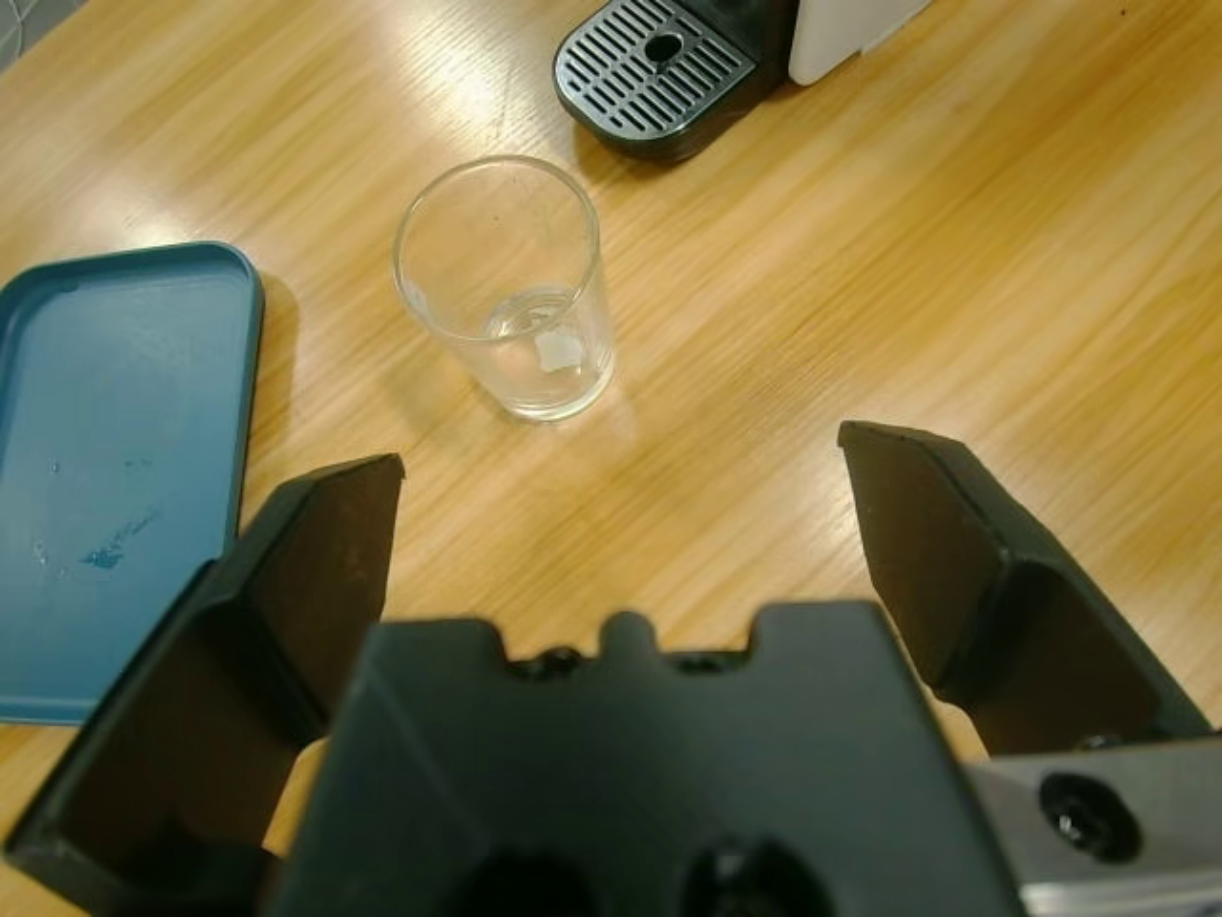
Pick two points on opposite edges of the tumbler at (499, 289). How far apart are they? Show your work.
Physical size ≈ 9.7 cm
Edge pixels: (485, 158), (514, 412)
Apparent size = √((514 - 485)² + (412 - 158)²) = 256 px
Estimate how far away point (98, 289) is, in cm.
30.7
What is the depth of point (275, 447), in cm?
27.9
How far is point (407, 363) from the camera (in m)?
0.28
